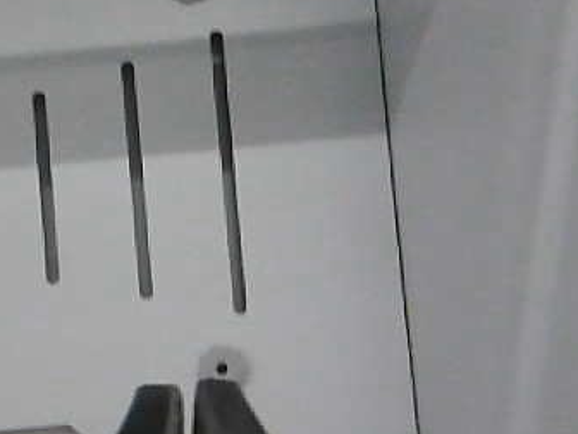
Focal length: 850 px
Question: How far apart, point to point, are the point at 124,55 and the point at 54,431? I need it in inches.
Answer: 16.5

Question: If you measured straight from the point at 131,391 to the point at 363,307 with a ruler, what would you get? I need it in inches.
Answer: 10.4

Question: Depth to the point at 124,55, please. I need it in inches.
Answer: 36.4

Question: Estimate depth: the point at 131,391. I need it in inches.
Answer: 35.4

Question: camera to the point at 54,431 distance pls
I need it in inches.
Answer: 35.5

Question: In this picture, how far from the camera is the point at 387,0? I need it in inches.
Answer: 35.2

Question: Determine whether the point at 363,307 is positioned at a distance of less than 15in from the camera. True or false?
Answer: false

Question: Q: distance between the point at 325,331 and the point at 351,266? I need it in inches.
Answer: 3.0

